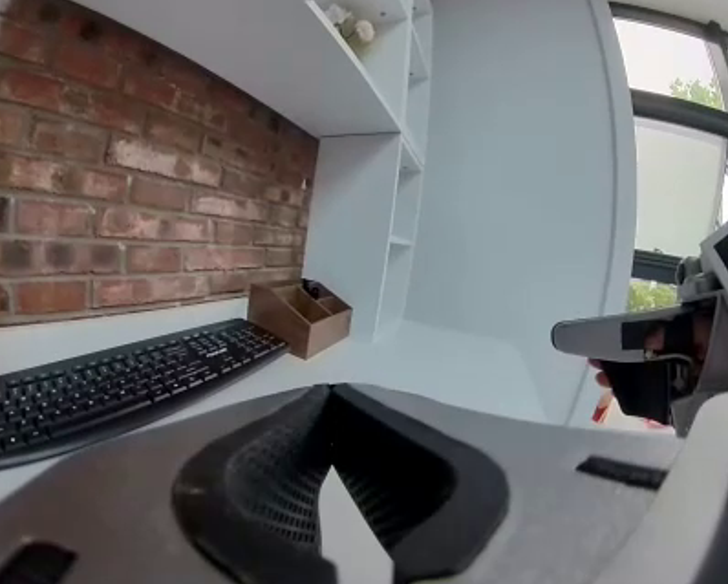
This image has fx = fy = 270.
Q1. Estimate, in the real 3D scene, the distance from pixel (196,198) to the keyboard @ (112,385). Give it in cm.
A1. About 37.5 centimeters.

Q2. Range to the keyboard @ (112,385) in cm?
A2. About 24.6 centimeters.

Q3. Which of pixel (90,220) and pixel (275,156) is at the front, depth-wise?
A3. Pixel (90,220).

Q4. From where this photo was taken, how far away is pixel (394,231) in cm?
A4. About 89.8 centimeters.

Q5. If I'm looking through this camera, how far away is pixel (178,282) in cm?
A5. About 47.3 centimeters.

Q6. What's the camera's distance to pixel (99,266) in cm?
A6. About 32.3 centimeters.

Q7. Along the viewing direction, how far away is pixel (240,141) in cm?
A7. About 52.2 centimeters.

